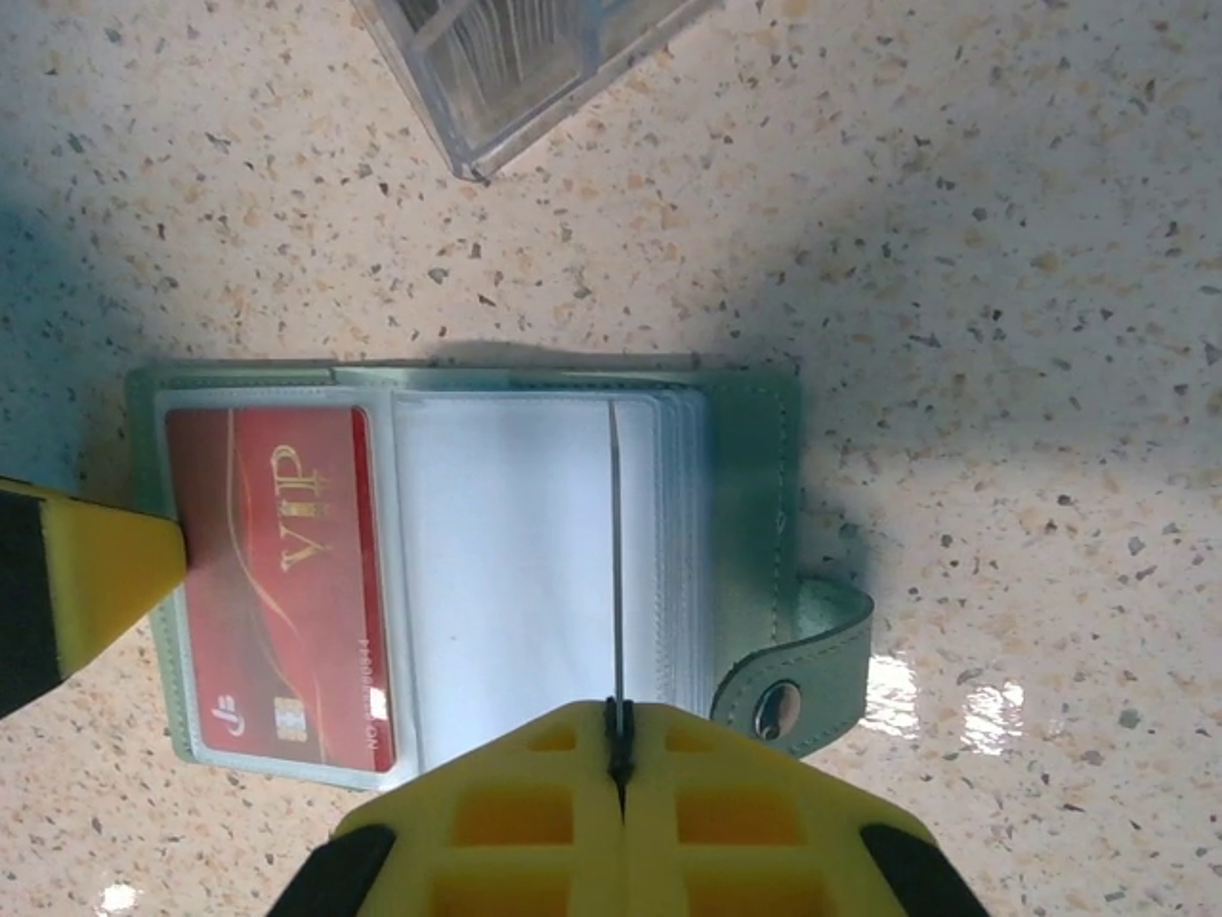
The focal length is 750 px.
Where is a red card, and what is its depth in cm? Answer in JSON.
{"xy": [273, 497], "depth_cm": 17.1}
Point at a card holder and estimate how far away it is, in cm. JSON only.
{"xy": [728, 425], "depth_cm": 14.6}
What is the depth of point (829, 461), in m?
0.14
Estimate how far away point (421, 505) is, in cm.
16.2
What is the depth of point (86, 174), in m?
0.17
